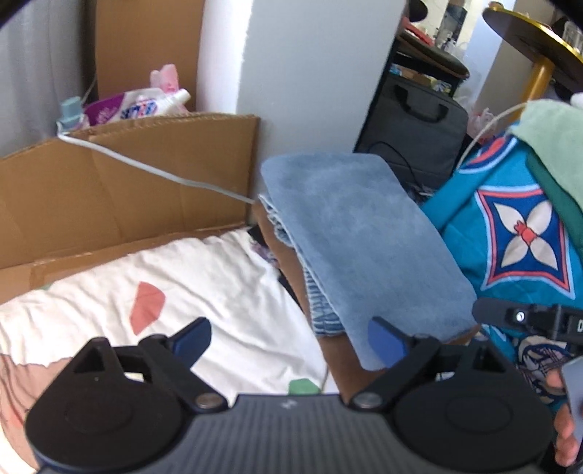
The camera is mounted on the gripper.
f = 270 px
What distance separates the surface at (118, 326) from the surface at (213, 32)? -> I'd say 50.0 cm.
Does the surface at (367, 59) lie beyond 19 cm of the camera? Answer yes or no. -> Yes.
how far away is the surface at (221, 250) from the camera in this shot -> The surface at (221, 250) sits about 43.0 cm away.
